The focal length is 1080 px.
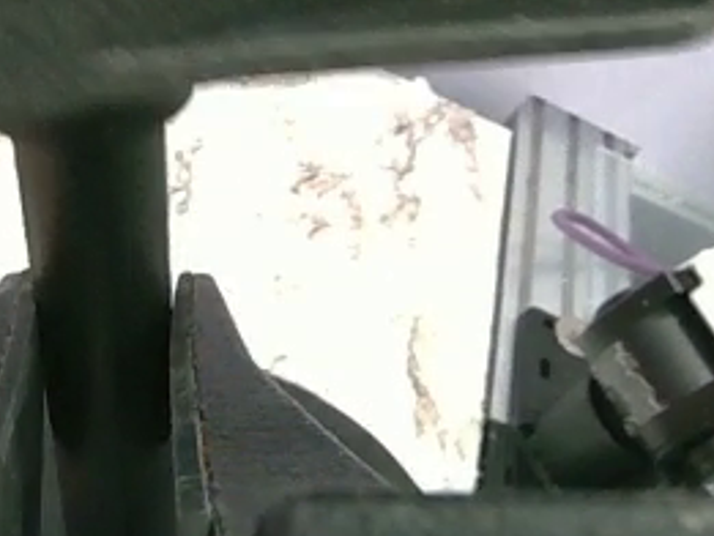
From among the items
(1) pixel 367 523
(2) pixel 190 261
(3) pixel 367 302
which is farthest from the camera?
(3) pixel 367 302

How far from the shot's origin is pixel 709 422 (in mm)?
504

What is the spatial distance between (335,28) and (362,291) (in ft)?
1.774

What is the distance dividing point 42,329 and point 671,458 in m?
0.450

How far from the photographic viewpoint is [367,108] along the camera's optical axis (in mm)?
742

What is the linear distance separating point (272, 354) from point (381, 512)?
0.547m

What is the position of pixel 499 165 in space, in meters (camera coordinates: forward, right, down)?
(0.771, 0.096, -0.073)

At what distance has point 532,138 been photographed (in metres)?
0.800

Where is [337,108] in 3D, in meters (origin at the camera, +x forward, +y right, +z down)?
(0.727, -0.014, -0.108)

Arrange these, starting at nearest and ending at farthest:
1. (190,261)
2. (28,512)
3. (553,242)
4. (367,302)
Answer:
(28,512), (190,261), (367,302), (553,242)

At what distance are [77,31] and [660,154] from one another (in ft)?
2.635

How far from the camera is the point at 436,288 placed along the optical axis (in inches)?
26.28

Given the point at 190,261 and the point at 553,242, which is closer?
the point at 190,261

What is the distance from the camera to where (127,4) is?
0.086 meters

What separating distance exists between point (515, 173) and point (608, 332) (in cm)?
25.3

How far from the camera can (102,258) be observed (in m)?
0.115

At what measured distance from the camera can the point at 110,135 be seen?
0.108 meters

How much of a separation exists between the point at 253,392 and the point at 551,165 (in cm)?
70.8

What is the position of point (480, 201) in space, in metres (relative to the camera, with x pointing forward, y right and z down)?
(0.738, 0.079, -0.046)

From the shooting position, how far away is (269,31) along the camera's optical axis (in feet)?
0.314

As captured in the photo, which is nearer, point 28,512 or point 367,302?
point 28,512

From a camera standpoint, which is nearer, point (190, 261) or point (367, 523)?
point (367, 523)

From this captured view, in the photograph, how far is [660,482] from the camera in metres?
0.555
